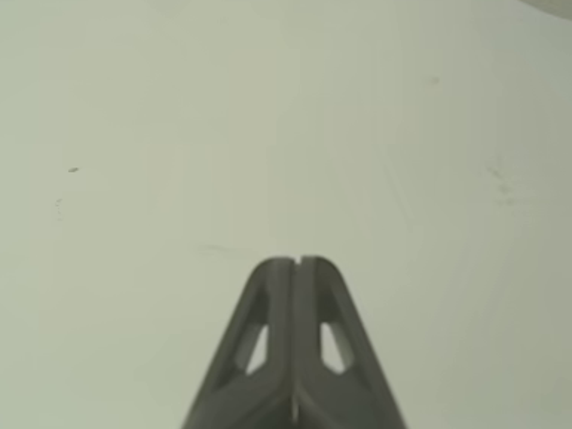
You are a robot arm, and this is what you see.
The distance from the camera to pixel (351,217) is 676 mm.
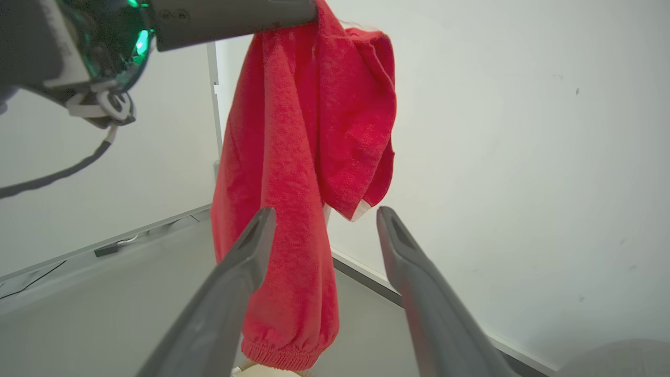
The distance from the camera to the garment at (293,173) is 145 mm.
